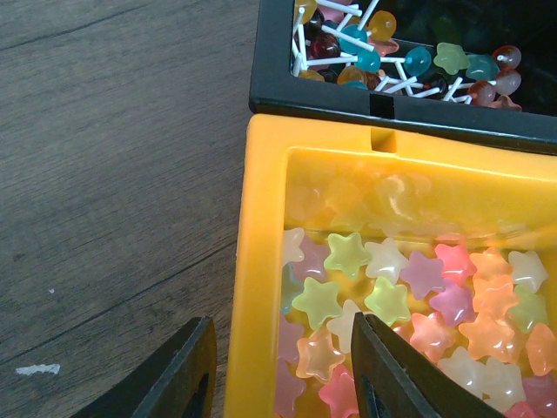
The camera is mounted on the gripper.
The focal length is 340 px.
Q: If I'm the end effector, what's the offset to the yellow plastic bin at (324,178) from my fingertips, in millimetres?
A: Right 12mm / up 38mm / forward 24mm
Q: Which side of the fingers is the black plastic bin at (490,25) on, and how far over, in millimetres?
A: Right 114mm
Q: Determine if the end effector, advanced 80mm along its pointing direction, would still be short of the black plastic bin at (490,25). Return a boolean.
A: True
